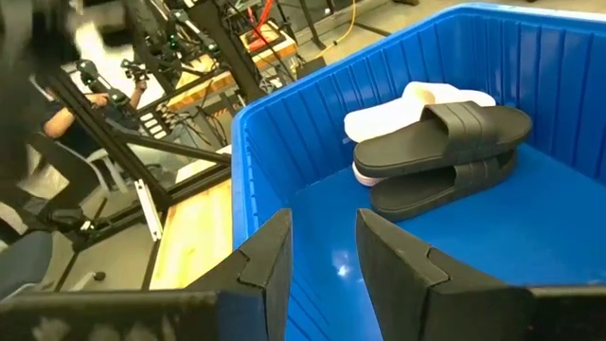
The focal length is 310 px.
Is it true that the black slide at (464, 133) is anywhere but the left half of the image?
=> Yes.
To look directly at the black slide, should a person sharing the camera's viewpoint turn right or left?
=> Right.
